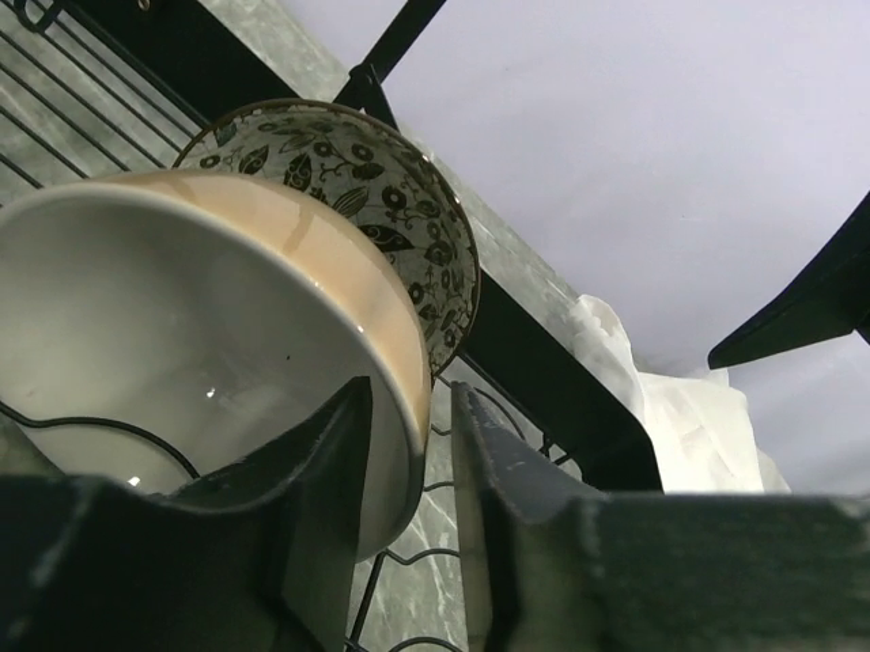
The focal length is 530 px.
how far to the leaf-patterned bowl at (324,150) from the fingertips
(in millimeters) Leave out the unit.
107
